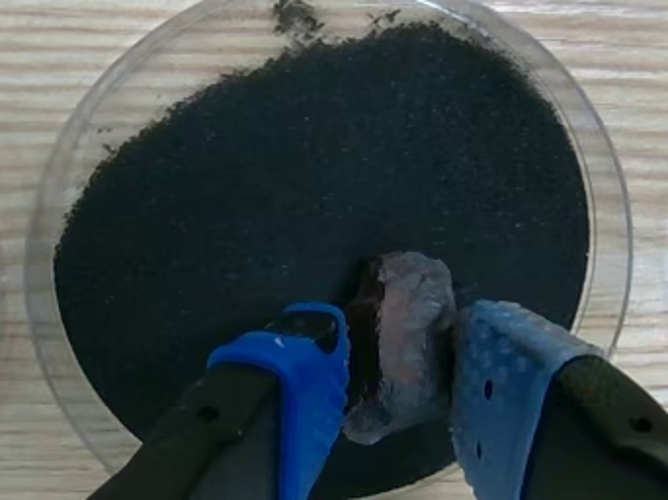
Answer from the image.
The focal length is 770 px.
The distance between the lens and the surface at 610,401 is four inches.
The surface at 364,215 appears at a camera distance of five inches.
The distance between the camera and the surface at 124,436 comes out to five inches.
